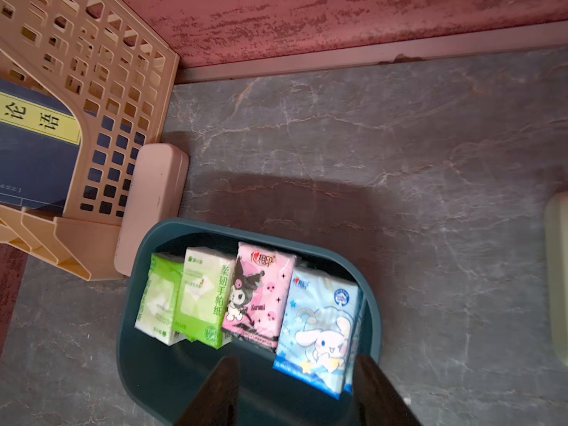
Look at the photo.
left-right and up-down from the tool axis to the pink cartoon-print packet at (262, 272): 1.0 inches left / 1.5 inches down
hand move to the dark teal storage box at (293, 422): 0.0 inches left / 6.7 inches down / 2.9 inches forward
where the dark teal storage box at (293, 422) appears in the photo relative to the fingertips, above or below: below
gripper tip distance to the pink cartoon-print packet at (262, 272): 4.7 inches
